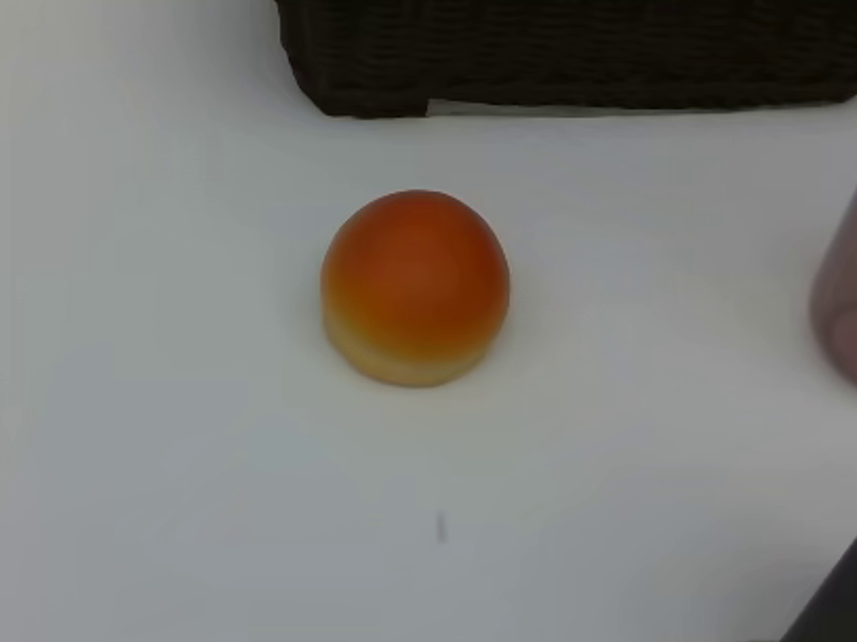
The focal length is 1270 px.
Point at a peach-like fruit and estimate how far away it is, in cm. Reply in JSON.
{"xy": [415, 283], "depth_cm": 42.3}
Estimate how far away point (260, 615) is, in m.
0.402
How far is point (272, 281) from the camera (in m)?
0.480
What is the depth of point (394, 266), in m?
0.425
